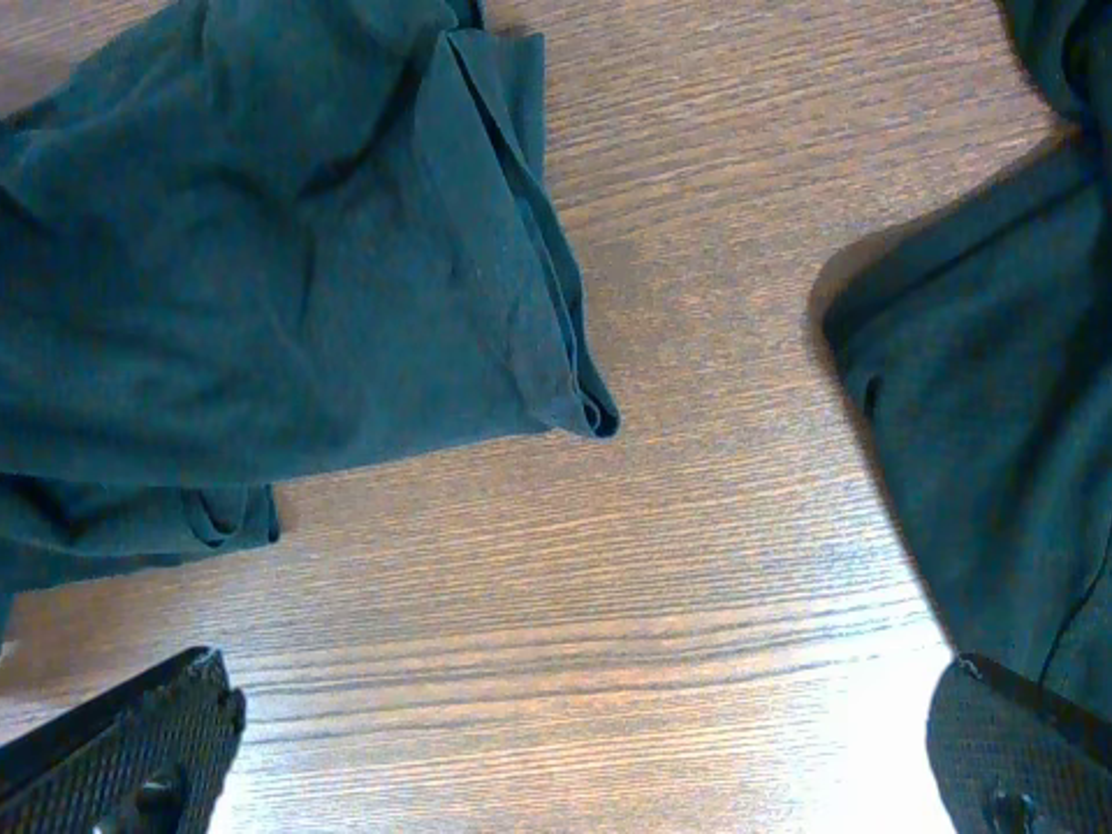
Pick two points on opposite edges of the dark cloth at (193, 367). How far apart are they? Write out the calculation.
Physical size ≈ 19.3 cm
Edges: (86, 61), (256, 544)
Size in pixels = √((256 - 86)² + (544 - 61)²) = 512 px
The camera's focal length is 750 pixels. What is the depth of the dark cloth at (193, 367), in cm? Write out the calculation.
Depth = focal length · physical size / size in pixels = 750 · 19.3 / 512 = 28.3 cm
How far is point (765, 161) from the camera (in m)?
0.260
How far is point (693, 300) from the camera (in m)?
0.268
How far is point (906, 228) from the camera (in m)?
0.255
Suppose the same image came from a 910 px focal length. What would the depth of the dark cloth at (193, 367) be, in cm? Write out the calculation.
Depth = focal length · physical size / size in pixels = 910 · 19.3 / 512 = 34.3 cm
